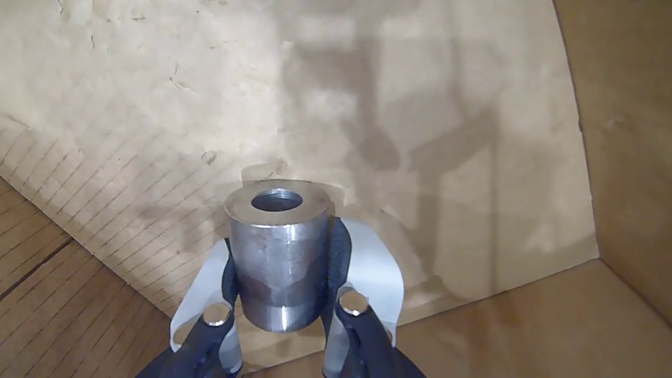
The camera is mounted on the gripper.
Determine whether the grey metal cylinder is narrower than 0.9 inches. No
What is the distance between the camera and the grey metal cylinder? 3.7 inches
In the real world, how long is the grey metal cylinder? 2.3 inches
